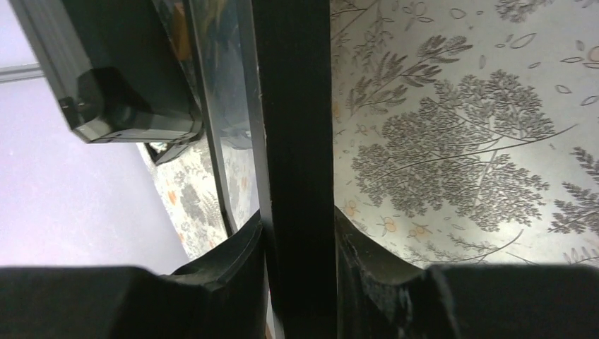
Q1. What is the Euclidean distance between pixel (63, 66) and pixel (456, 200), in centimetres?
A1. 32.1

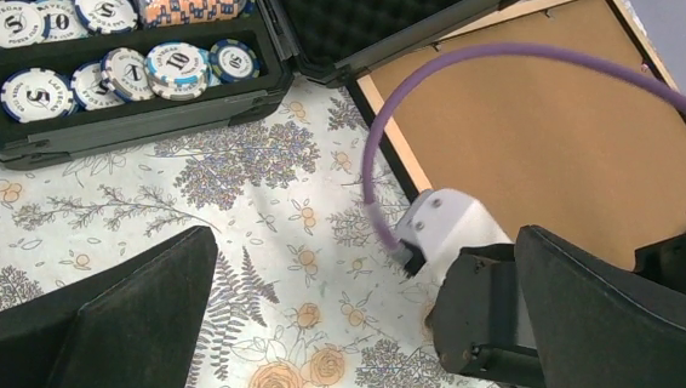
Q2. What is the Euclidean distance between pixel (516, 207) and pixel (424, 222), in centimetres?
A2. 20.4

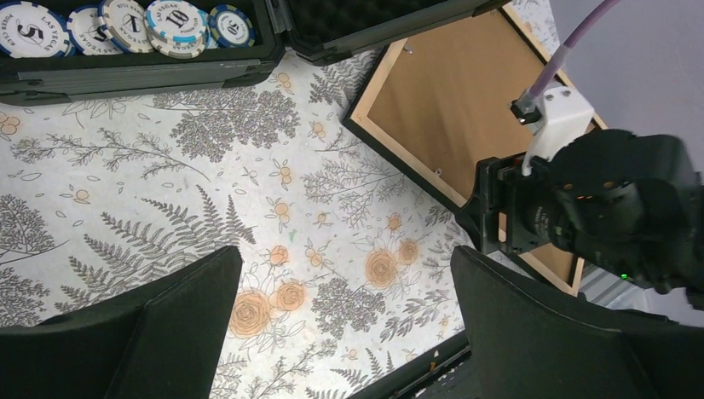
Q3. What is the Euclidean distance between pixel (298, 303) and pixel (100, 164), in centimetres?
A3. 20.1

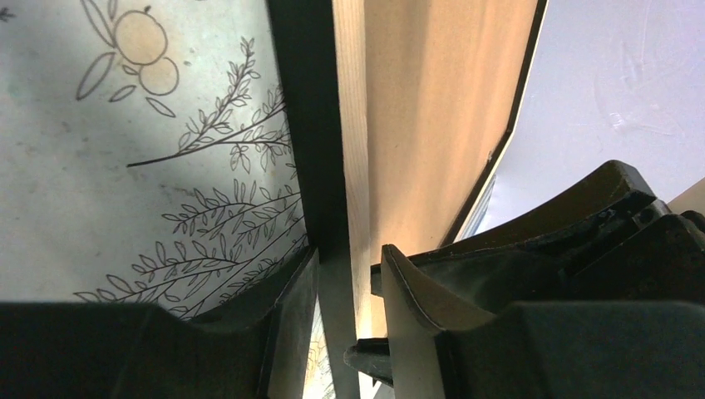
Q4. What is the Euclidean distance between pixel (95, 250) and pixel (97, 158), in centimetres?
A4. 1.9

